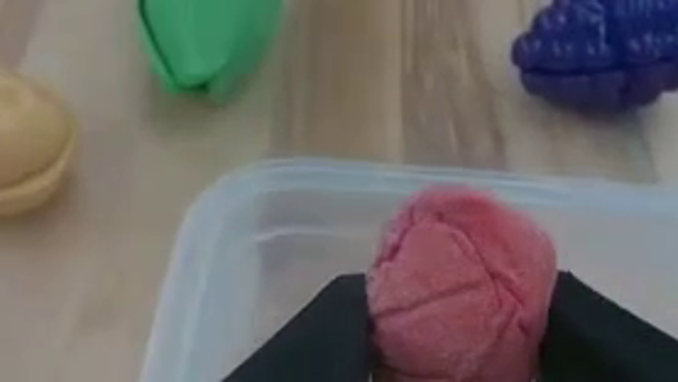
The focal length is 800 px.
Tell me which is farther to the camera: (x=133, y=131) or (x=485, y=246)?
(x=133, y=131)

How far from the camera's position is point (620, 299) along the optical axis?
0.23 metres

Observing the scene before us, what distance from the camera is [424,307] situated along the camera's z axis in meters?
0.09

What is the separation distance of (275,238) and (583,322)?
10.6 cm

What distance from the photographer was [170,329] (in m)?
0.15

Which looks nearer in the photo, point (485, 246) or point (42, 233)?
point (485, 246)

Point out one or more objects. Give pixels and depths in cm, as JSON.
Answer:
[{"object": "pink ball-shaped toy", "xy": [461, 304], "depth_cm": 9.1}]

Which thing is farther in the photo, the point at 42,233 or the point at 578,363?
the point at 42,233

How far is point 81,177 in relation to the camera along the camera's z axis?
0.802 feet

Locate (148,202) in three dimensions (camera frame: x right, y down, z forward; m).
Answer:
(-0.056, 0.003, 0.240)

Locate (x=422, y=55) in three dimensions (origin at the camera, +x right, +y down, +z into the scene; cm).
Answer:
(3.2, -5.1, 29.8)

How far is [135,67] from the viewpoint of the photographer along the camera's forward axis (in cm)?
28.0

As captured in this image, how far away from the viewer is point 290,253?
0.19 metres

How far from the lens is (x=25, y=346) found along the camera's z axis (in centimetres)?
20.6

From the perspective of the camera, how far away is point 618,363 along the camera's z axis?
76 mm

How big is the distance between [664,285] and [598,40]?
82 millimetres

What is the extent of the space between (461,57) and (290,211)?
5.54 inches

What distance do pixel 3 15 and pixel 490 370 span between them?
25.8cm
